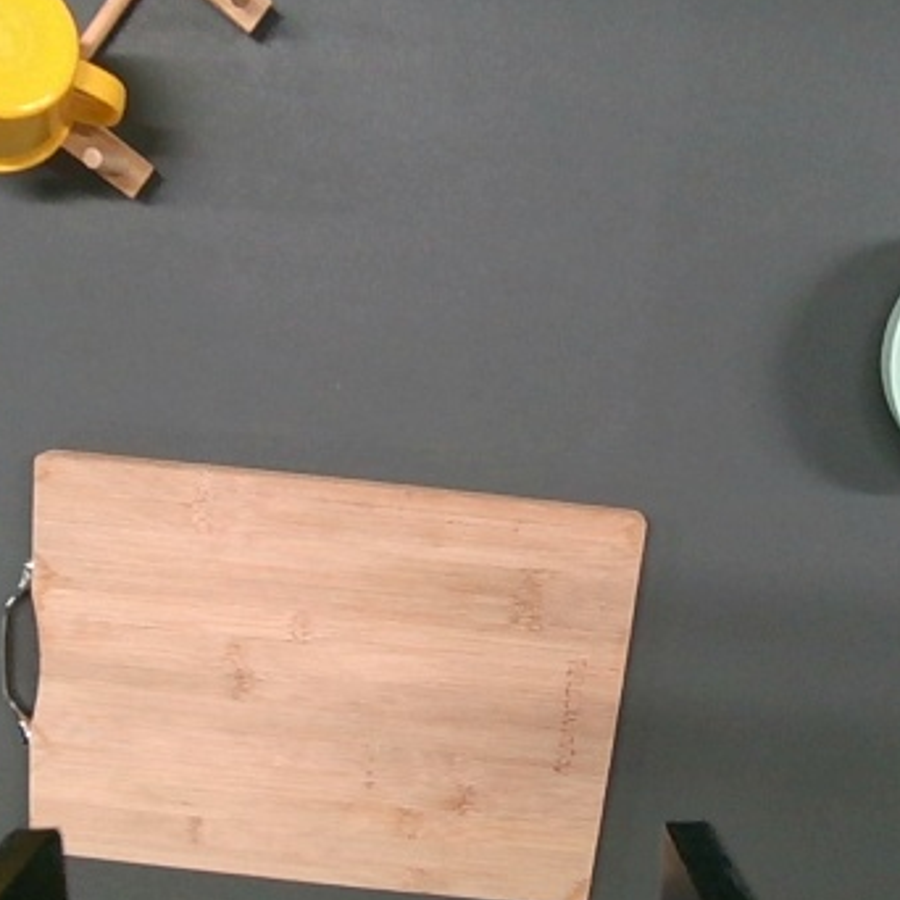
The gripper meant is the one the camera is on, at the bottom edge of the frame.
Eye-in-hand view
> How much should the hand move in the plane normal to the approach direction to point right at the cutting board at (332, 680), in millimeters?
You'd move 46 mm left and 70 mm down.
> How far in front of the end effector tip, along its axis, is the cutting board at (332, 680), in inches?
15.8 in forward.
